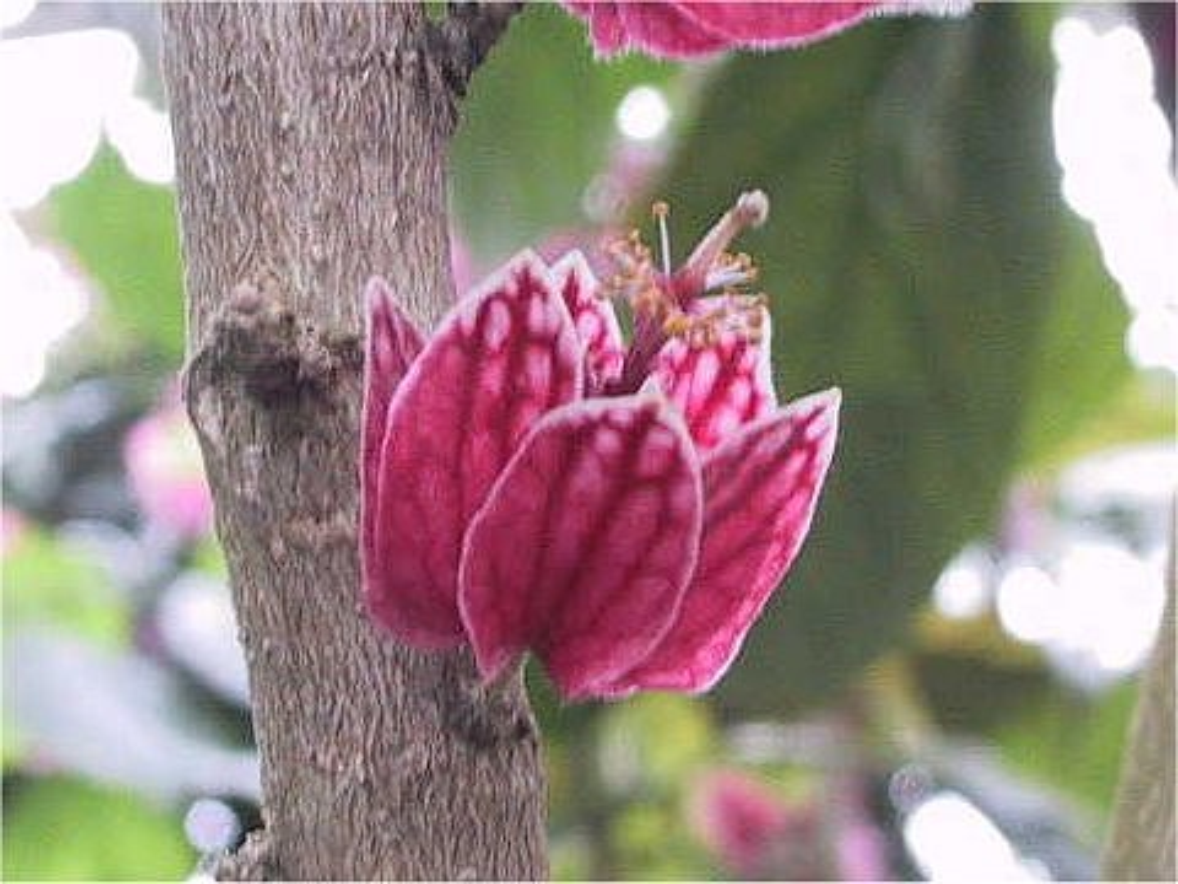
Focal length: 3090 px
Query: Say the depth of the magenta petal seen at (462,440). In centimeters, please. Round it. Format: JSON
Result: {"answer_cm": 19}
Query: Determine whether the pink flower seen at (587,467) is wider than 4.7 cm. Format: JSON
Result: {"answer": false}
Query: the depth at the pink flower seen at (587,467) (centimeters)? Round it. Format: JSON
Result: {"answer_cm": 19}
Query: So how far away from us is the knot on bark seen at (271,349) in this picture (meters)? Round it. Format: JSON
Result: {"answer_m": 0.19}
